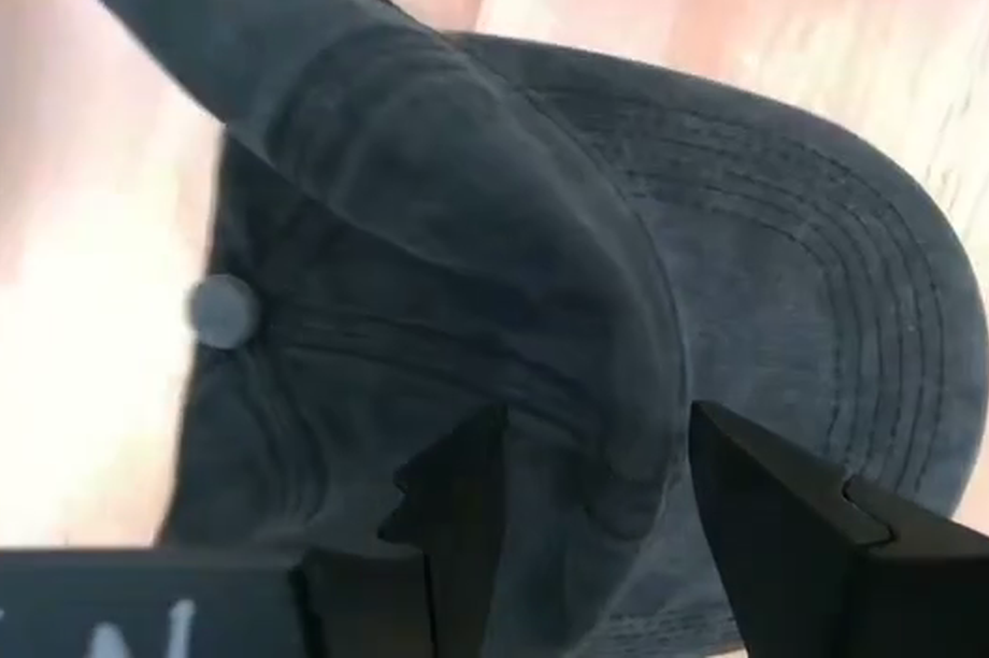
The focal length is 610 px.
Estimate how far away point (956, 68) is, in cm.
17.5
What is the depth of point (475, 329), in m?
0.146
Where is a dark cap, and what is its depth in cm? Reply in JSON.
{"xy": [539, 228], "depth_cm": 13.1}
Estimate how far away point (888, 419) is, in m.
0.162
